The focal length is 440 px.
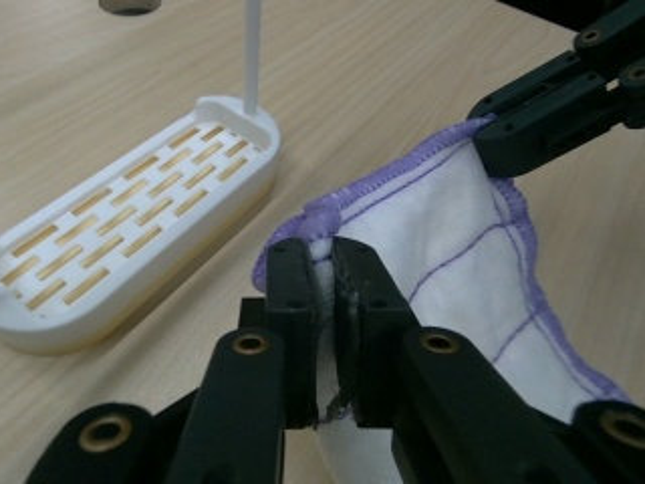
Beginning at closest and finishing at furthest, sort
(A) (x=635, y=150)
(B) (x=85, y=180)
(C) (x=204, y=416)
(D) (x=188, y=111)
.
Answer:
(C) (x=204, y=416) < (B) (x=85, y=180) < (D) (x=188, y=111) < (A) (x=635, y=150)

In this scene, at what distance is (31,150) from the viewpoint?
9.08 inches

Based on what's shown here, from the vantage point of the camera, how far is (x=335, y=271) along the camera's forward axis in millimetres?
98

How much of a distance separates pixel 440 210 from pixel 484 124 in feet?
0.122

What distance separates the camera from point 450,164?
0.159 metres

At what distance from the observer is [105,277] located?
18.2cm

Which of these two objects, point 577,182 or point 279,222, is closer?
point 279,222

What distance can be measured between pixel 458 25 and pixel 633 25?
27.1 centimetres

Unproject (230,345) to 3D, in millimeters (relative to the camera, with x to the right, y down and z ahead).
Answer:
(-14, 16, 68)

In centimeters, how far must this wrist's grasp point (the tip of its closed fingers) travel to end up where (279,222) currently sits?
12.0

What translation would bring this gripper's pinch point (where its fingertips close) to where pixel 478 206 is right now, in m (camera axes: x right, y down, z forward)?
(0.056, -0.020, 0.046)

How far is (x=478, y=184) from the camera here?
6.40 inches

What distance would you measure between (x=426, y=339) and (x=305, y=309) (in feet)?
0.066

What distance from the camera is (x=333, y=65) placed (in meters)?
0.326

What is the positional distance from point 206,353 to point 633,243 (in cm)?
24.6

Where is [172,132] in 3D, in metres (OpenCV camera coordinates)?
(-0.083, -0.061, 0.236)

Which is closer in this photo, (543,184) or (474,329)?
(474,329)

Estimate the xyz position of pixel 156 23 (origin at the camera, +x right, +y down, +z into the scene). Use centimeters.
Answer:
(-12.8, -16.9, 32.5)

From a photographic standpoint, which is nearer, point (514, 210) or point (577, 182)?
point (514, 210)

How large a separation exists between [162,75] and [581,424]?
0.303 m

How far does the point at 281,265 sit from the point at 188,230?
111 mm

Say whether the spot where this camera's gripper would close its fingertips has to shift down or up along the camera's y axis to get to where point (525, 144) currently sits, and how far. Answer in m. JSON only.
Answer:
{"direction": "up", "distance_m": 0.041}

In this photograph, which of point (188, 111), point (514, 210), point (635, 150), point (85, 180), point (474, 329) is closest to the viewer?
point (474, 329)

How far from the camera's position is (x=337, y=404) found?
0.094 m

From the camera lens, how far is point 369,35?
1.182 ft

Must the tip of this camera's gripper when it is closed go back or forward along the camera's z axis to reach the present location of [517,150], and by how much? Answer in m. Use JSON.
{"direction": "forward", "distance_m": 0.044}

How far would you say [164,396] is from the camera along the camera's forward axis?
0.553 ft
